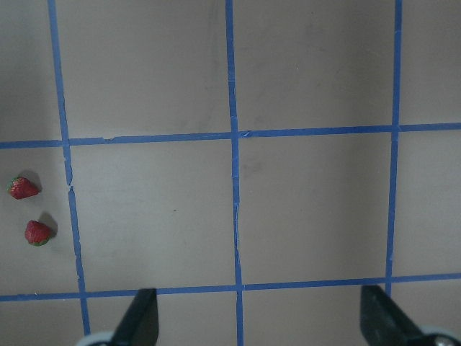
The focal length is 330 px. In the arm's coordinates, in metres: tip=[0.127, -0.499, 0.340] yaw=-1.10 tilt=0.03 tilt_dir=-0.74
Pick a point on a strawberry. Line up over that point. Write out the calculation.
Strawberry: pixel (19, 187)
Spot straight below the gripper: (235, 191)
Offset right in the picture ≈ -0.302 m
Offset up in the picture ≈ 0.017 m
Picture right, in the arm's axes = (cos(yaw), sin(yaw)) = (cos(-1.10), sin(-1.10)) = (0.454, -0.891)
Picture up, in the arm's axes = (-sin(yaw), cos(yaw)) = (0.891, 0.454)
Move = offset right × picture right + offset up × picture up = -0.302 × (0.454, -0.891) + 0.017 × (0.891, 0.454) = (-0.122, 0.277) m
Target = tip + move = (0.127, -0.499) + (-0.122, 0.277) = (0.005, -0.222) m
Distance to move = √((-0.122)² + 0.277²) = 0.303 m
Lined up before moving (within 0.02 m)? 0.303 ≥ 0.02, so no
